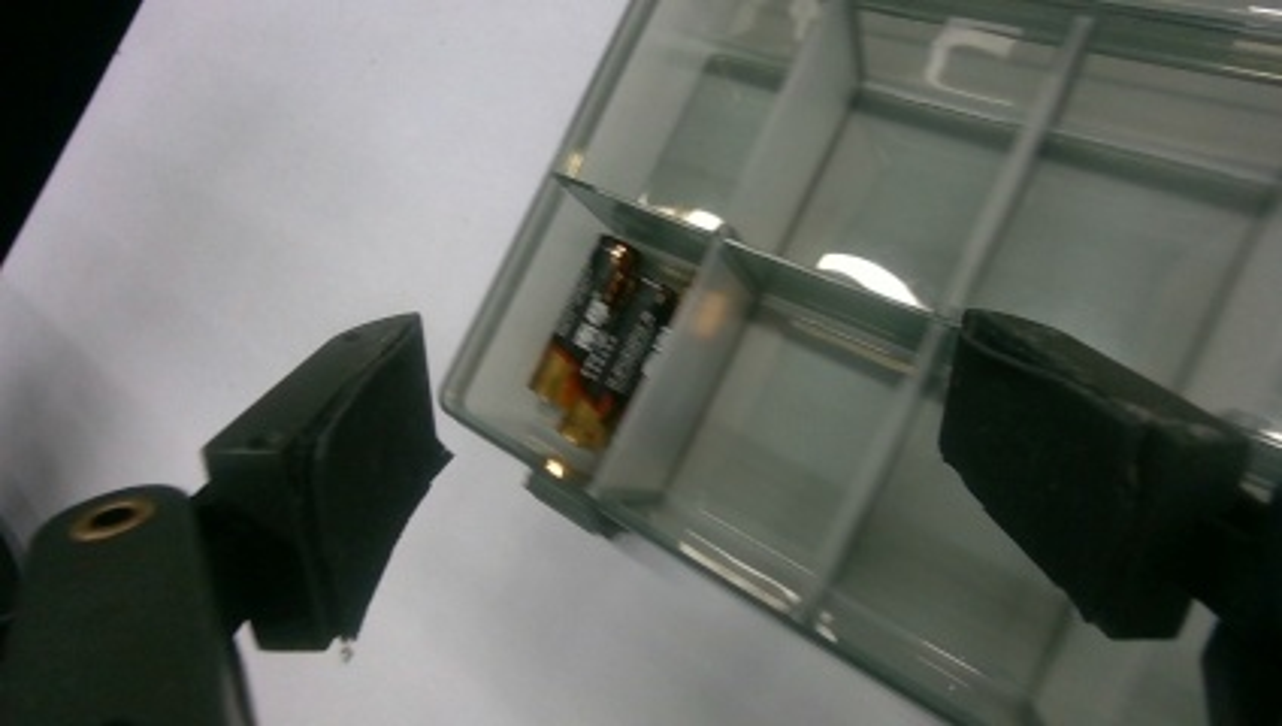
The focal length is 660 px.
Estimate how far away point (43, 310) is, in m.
0.308
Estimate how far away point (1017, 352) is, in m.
0.083
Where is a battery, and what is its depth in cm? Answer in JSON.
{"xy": [606, 279], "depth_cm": 17.7}
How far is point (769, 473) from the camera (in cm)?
17.2
